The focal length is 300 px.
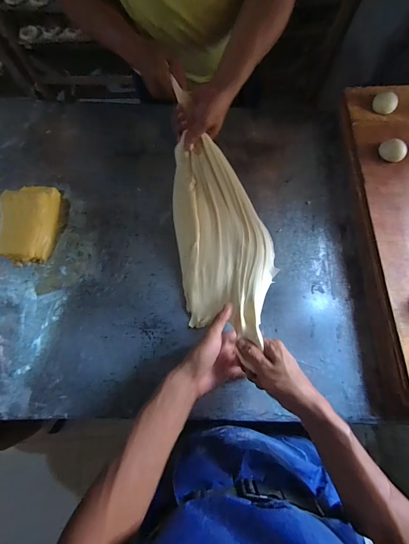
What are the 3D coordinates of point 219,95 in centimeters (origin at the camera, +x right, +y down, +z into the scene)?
(2.8, -33.0, 54.3)

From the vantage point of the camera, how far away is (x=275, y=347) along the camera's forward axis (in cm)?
43.3

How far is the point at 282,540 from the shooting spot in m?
0.286

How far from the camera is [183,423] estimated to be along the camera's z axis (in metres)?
0.425

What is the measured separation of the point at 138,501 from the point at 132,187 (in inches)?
19.84

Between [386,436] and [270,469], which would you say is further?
[386,436]

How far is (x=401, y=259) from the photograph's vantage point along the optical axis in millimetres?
515

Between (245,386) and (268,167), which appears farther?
(268,167)

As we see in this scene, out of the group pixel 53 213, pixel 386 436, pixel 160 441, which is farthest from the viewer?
pixel 386 436

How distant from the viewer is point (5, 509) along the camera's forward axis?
1.401 m

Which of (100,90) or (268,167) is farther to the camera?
(100,90)

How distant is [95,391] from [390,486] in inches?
16.79

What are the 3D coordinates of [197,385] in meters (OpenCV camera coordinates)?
(-0.009, 0.158, 0.436)

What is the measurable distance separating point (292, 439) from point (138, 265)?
0.406 meters

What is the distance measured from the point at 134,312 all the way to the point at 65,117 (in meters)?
0.469

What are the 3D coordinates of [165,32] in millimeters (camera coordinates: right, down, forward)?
(-79, -491, 591)

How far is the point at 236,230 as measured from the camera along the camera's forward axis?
22.14 inches

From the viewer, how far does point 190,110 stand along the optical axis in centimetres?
54.7

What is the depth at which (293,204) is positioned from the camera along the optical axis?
591 mm

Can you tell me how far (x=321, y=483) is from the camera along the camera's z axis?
440 millimetres

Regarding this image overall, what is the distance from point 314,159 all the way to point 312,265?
23.3cm

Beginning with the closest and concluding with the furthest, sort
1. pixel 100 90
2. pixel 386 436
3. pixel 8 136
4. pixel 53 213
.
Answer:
pixel 53 213 < pixel 8 136 < pixel 386 436 < pixel 100 90

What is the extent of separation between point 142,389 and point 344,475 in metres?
0.311
